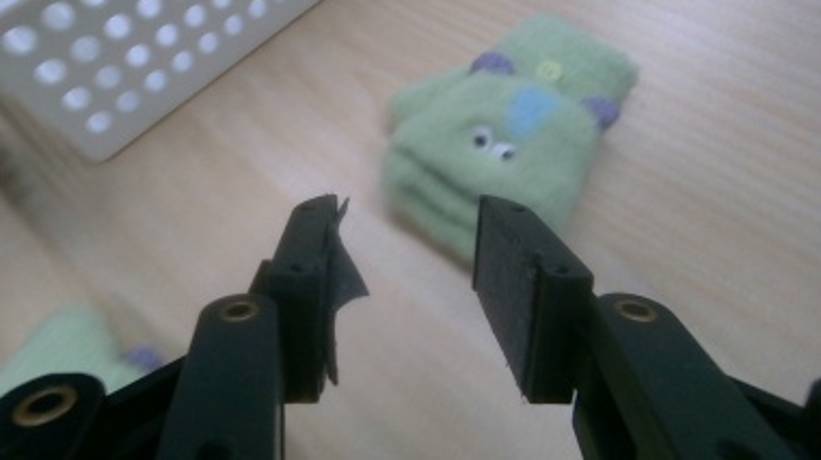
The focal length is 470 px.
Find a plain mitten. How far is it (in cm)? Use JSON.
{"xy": [59, 359], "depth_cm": 15.9}
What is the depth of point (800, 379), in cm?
14.8
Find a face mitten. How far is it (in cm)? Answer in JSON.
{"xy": [506, 137], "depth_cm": 17.8}
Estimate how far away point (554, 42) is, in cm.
20.7
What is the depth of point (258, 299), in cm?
7.1
